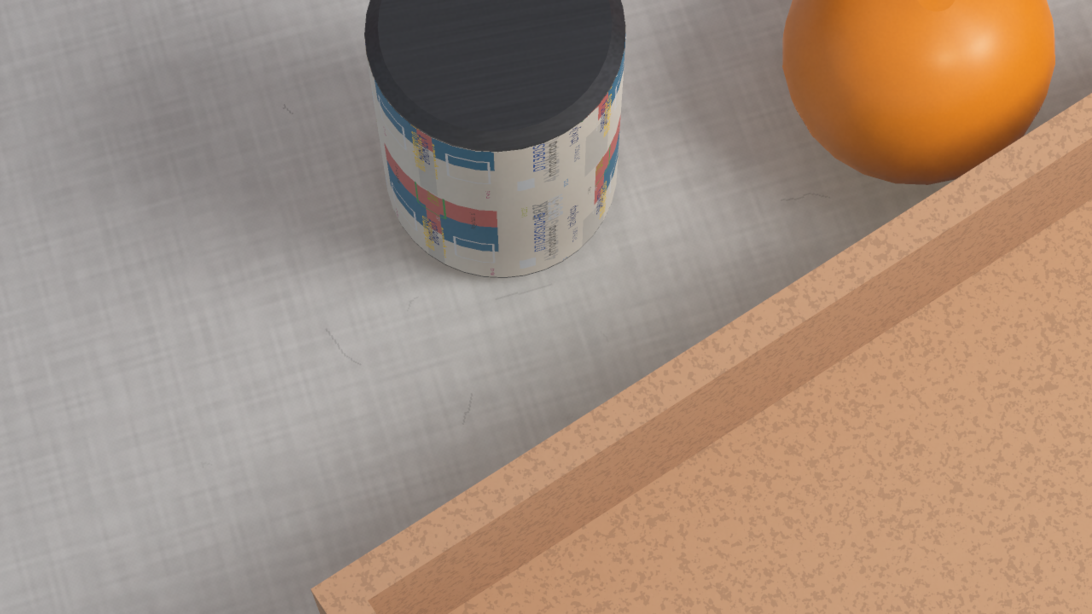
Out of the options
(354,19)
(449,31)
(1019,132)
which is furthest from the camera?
(354,19)

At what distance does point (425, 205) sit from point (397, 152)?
0.026m

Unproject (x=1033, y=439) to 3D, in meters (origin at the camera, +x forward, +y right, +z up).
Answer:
(0.784, 0.151, -0.041)

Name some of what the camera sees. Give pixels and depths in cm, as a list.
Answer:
- can (498,124): 70.3 cm

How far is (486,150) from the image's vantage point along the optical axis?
70.5cm

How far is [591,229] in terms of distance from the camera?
2.619 feet

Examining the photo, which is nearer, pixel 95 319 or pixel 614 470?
pixel 614 470

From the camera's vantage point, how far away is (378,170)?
0.818 m

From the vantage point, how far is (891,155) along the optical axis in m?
0.768

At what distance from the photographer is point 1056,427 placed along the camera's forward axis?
2.576 feet

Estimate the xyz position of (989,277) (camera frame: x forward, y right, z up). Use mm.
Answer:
(802, 140, 9)

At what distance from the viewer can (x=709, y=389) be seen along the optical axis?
2.368 ft

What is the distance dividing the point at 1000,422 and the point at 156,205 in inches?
10.86

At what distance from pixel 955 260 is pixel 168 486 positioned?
0.824ft

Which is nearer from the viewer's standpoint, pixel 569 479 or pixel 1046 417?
pixel 569 479

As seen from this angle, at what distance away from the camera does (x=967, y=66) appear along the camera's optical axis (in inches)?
29.55

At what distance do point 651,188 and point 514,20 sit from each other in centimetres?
11.8

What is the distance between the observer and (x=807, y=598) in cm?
76.7
